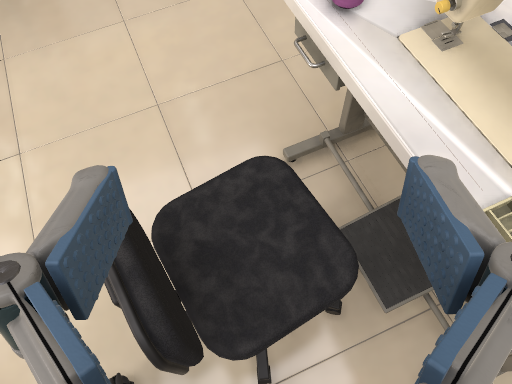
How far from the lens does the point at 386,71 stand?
0.73 metres

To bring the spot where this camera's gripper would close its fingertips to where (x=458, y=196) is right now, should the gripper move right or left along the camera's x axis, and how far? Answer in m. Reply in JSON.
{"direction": "right", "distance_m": 0.054}

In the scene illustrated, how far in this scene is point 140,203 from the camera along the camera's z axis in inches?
58.56

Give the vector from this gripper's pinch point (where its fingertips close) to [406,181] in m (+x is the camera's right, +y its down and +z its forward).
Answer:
(0.048, -0.002, -0.007)

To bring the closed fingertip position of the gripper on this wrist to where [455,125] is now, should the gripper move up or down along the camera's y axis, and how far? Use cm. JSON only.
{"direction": "up", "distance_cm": 11.3}

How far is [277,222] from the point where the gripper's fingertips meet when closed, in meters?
0.79

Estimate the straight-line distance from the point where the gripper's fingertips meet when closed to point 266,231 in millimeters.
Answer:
785

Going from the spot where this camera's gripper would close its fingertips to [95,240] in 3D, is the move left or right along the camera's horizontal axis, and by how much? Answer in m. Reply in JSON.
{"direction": "left", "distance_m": 0.050}

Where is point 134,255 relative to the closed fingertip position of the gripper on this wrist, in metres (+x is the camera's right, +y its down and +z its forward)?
(-0.186, 0.097, 0.454)

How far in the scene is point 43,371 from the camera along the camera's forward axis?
81 millimetres

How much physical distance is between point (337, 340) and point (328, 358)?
6.1 cm

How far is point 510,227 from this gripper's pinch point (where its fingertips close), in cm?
60.5

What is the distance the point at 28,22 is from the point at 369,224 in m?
1.97

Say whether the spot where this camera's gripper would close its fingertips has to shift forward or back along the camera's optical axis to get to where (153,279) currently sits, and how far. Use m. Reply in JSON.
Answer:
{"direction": "forward", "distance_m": 0.463}

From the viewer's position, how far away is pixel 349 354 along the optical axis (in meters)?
1.21

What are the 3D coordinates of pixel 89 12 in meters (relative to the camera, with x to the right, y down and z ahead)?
(-0.864, -0.932, 2.023)

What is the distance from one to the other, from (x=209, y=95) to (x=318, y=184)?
64.0 cm

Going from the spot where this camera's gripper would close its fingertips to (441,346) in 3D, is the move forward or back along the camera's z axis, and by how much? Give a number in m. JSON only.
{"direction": "back", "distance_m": 0.062}

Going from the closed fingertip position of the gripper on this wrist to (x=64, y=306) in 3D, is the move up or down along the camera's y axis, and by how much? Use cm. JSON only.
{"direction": "down", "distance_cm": 3.4}

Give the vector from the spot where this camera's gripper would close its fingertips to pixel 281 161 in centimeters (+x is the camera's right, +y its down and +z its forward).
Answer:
(6.4, -7.8, 87.2)
